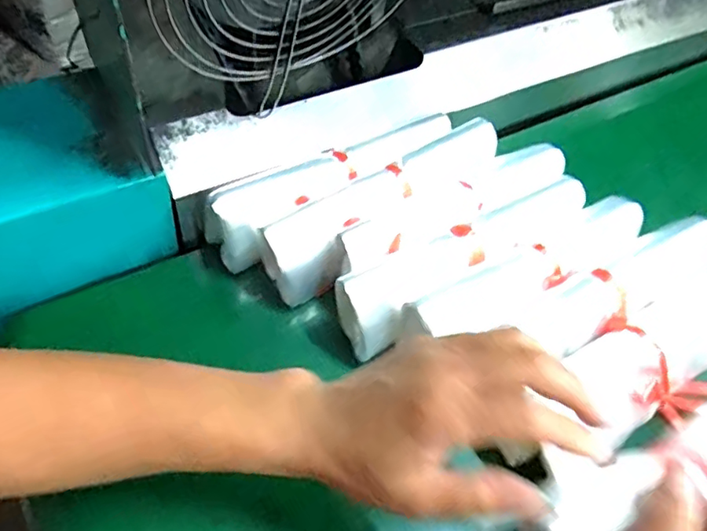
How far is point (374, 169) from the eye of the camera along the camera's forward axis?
42.7 cm

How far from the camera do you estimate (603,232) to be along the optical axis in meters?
0.417

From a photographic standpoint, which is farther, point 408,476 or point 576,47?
point 576,47

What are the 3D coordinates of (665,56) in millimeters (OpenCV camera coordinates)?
(324, -217, 600)

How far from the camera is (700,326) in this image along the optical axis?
39.2 centimetres

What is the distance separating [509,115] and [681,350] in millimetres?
258

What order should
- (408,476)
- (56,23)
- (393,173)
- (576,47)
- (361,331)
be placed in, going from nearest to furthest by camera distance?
(408,476) → (361,331) → (393,173) → (576,47) → (56,23)

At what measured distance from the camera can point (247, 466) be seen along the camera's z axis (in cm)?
27.4

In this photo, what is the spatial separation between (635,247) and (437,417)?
0.249 m

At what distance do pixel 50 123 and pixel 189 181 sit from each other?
9.7 centimetres

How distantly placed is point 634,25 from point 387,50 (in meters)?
0.258

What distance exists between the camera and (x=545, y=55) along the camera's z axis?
519 mm

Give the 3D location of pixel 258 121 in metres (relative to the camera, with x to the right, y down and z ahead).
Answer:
(-0.069, -0.104, 0.419)

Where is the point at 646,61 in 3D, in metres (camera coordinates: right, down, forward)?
(0.298, -0.208, 0.590)

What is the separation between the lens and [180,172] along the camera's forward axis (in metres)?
0.408

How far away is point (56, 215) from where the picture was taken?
0.365 meters

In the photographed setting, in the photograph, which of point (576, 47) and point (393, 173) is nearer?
point (393, 173)

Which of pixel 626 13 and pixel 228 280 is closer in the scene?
pixel 228 280

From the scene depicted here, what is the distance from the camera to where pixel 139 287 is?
0.431m

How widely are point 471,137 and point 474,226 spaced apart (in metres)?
0.089

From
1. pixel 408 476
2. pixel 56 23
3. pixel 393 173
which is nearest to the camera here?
pixel 408 476

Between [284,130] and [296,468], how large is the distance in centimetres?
25.4

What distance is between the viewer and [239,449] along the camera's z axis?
26.7 cm
